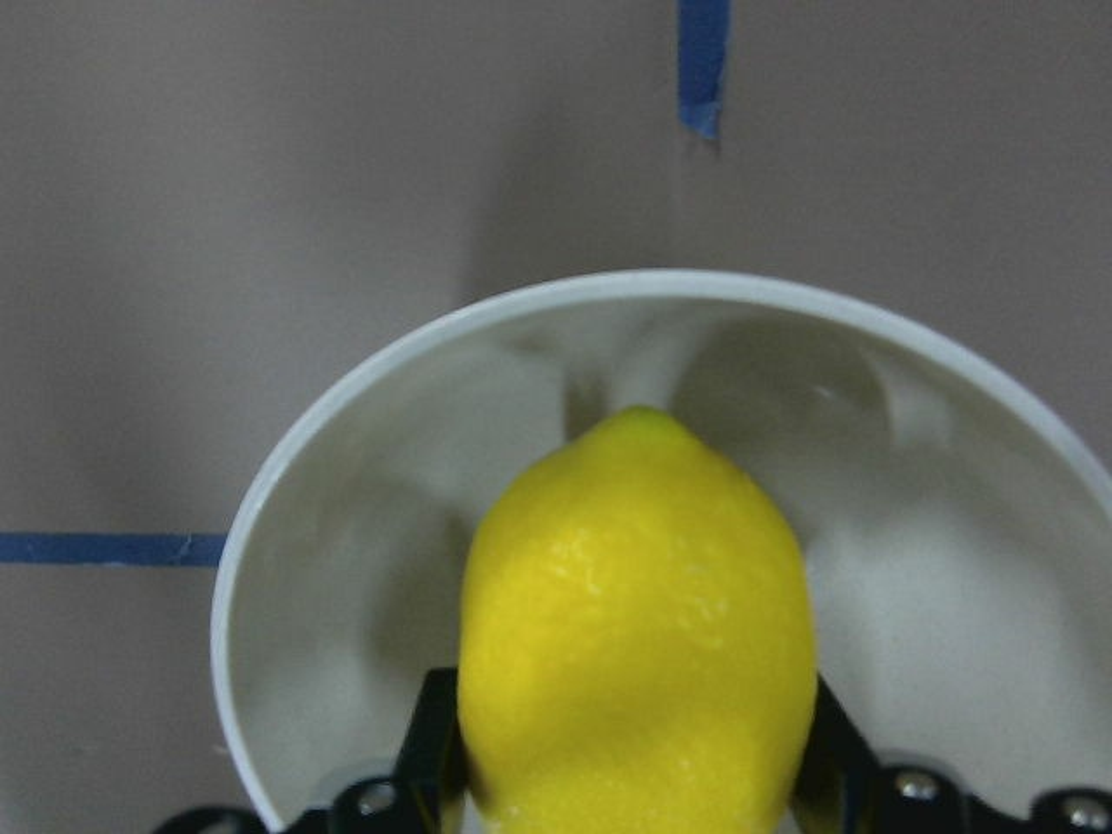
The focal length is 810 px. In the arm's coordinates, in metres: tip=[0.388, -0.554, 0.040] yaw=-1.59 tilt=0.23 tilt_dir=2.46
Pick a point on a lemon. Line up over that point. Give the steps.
Lemon: at (638, 676)
Where the gripper would land: (632, 591)
Error right in the picture ≈ 0.005 m
Error up in the picture ≈ 0.027 m (measured in the arm's xy plane; from this camera angle, the point appears below the landing spot)
Picture right, in the arm's axes = (cos(yaw), sin(yaw)) = (cos(-1.59), sin(-1.59)) = (-0.019, -1.000)
Picture up, in the arm's axes = (-sin(yaw), cos(yaw)) = (1.000, -0.019)
Move = error right * picture right + error up * picture up = 0.005 * (-0.019, -1.000) + 0.027 * (1.000, -0.019) = (0.027, -0.006) m
Goal = tip + move = (0.388, -0.554) + (0.027, -0.006) = (0.415, -0.560) m
Length of the move = sqrt(0.027^2 + (-0.006)^2) = 0.028 m
Lined up before the move (within 0.02 m)? 0.028 >= 0.02, so no
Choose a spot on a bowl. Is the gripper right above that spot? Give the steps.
Bowl: at (944, 503)
Where the gripper would land: (632, 591)
Error right in the picture ≈ 0.063 m
Error up in the picture ≈ 0.035 m
Picture right, in the arm's axes = (cos(yaw), sin(yaw)) = (cos(-1.59), sin(-1.59)) = (-0.019, -1.000)
Picture up, in the arm's axes = (-sin(yaw), cos(yaw)) = (1.000, -0.019)
Move = error right * picture right + error up * picture up = 0.063 * (-0.019, -1.000) + 0.035 * (1.000, -0.019) = (0.034, -0.064) m
Goal = tip + move = (0.388, -0.554) + (0.034, -0.064) = (0.422, -0.618) m
Length of the move = sqrt(0.034^2 + (-0.064)^2) = 0.072 m
Lined up (within 0.02 m)? 0.072 >= 0.02, so no
